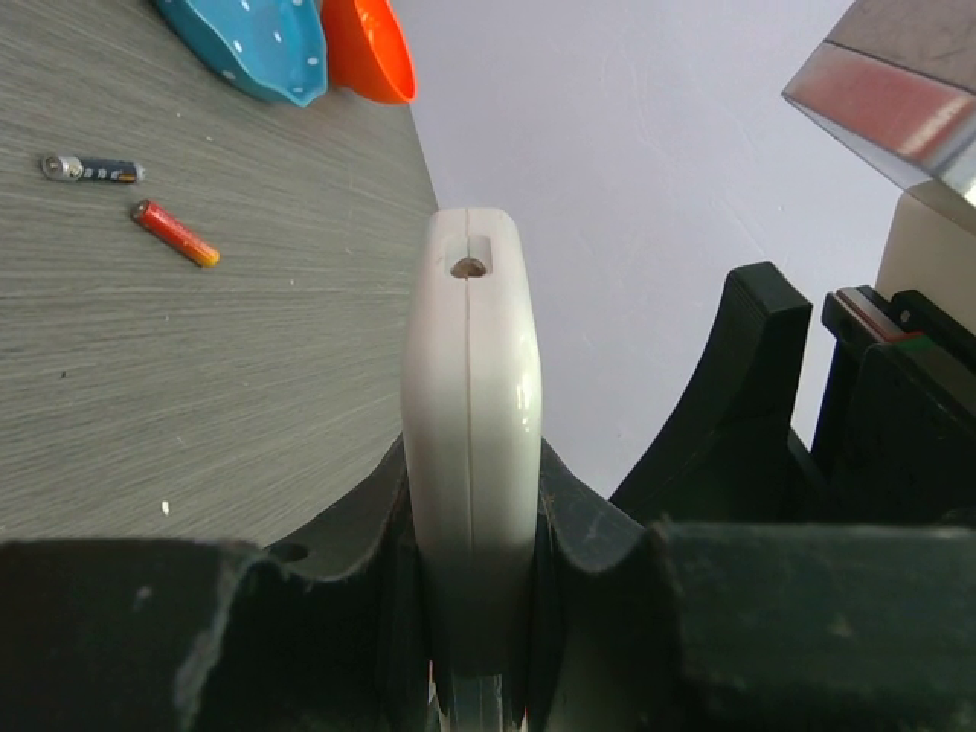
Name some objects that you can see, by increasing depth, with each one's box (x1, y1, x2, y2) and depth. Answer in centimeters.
- black battery: [41, 154, 145, 185], 22.4 cm
- orange battery: [131, 200, 220, 268], 26.1 cm
- blue bowl: [156, 0, 328, 107], 39.9 cm
- orange cup: [320, 0, 416, 104], 46.8 cm

